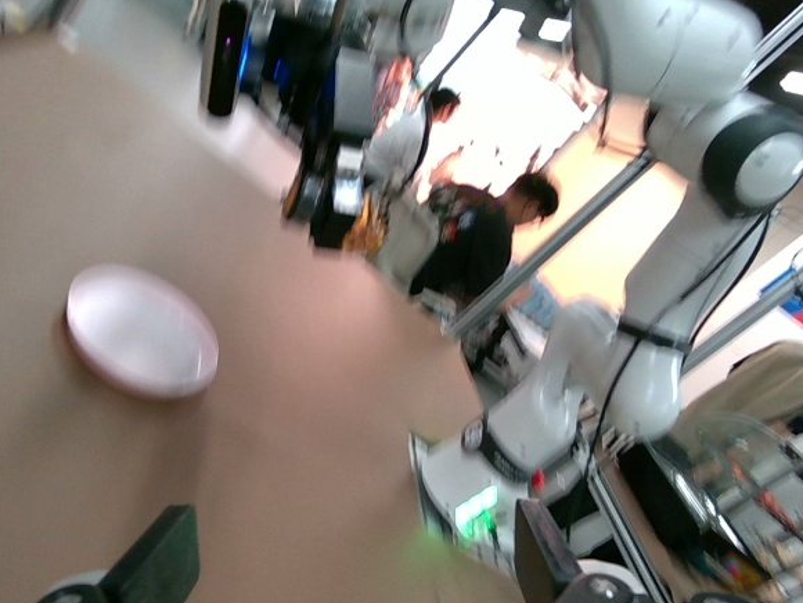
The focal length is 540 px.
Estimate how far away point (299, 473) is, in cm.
69.6
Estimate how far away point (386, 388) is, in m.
1.046
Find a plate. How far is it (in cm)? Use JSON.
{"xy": [137, 330], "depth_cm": 65.5}
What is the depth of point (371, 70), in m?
0.371
